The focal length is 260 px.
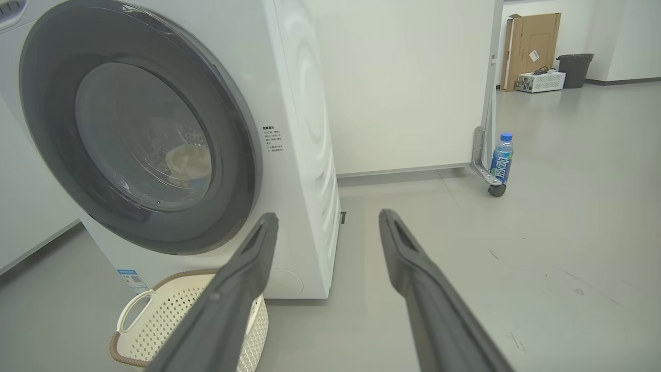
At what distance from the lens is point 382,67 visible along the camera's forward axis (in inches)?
37.62

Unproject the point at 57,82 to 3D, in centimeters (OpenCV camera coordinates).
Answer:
(-48.4, -18.4, 42.3)

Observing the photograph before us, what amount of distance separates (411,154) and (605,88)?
246.9cm

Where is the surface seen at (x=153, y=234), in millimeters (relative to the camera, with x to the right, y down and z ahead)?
(-387, 106, 548)

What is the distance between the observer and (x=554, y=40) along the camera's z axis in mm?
2240

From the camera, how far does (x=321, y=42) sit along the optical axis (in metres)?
0.928

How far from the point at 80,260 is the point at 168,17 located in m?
1.139

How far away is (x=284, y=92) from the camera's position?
0.410m

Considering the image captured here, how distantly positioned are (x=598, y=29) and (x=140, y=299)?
368.3cm

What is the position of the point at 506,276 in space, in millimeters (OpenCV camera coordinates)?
(453, 233, 651)

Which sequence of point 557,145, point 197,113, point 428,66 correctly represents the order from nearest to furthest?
1. point 197,113
2. point 428,66
3. point 557,145

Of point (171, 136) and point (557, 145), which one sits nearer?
point (171, 136)

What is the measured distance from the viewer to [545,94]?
2.263 metres

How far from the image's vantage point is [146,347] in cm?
53.9

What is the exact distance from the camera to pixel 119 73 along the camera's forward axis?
438mm

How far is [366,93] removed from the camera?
39.48 inches

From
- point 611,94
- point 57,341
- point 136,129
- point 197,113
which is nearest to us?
point 197,113

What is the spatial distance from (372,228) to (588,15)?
10.177 feet

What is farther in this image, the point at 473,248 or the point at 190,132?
the point at 473,248

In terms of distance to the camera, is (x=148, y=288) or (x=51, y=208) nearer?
(x=148, y=288)

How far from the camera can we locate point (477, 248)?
755 mm

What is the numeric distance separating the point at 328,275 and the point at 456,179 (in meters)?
0.790

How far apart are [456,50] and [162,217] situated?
1062 millimetres
